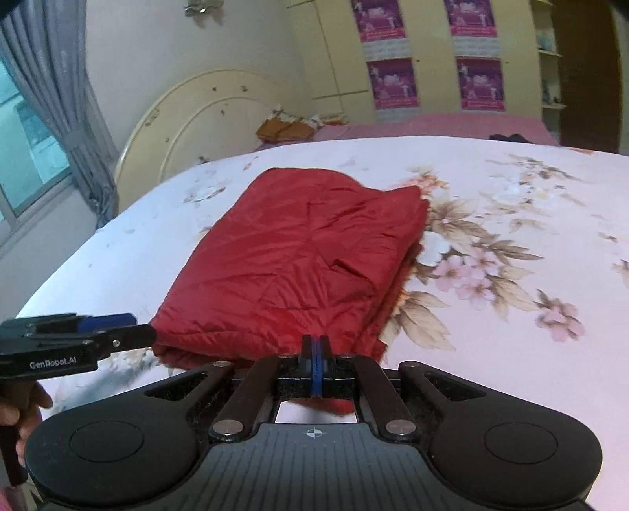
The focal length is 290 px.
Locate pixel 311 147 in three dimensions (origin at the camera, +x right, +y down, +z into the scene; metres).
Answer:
(-0.017, -0.320, 0.712)

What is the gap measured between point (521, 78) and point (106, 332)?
270.6 cm

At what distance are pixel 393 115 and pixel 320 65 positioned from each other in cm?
77.6

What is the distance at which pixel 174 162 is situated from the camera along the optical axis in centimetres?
125.1

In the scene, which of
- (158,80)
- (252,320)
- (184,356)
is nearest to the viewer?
(252,320)

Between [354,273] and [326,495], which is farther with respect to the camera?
[354,273]

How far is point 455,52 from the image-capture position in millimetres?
1635

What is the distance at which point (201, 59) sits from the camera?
4.255 ft

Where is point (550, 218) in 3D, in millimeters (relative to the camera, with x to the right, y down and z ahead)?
(317, -73, 308)

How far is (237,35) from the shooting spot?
1.466 meters

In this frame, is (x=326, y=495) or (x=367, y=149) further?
(x=367, y=149)

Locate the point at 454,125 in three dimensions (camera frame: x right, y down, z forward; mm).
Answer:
(812, -870, 1472)

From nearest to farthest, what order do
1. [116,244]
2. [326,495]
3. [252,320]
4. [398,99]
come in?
1. [326,495]
2. [252,320]
3. [116,244]
4. [398,99]

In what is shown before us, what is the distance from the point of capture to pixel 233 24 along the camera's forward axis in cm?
140.5

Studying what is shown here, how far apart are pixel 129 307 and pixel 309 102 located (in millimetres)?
2508

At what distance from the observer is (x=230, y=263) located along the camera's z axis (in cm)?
24.5

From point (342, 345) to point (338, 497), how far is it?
13.3 centimetres

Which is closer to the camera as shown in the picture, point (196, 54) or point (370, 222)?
point (370, 222)

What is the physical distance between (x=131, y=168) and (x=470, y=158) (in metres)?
1.263

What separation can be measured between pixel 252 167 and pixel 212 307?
57.1cm

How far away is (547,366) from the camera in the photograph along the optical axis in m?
0.174

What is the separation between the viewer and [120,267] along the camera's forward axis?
46.2 centimetres

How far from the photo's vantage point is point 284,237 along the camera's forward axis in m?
0.256
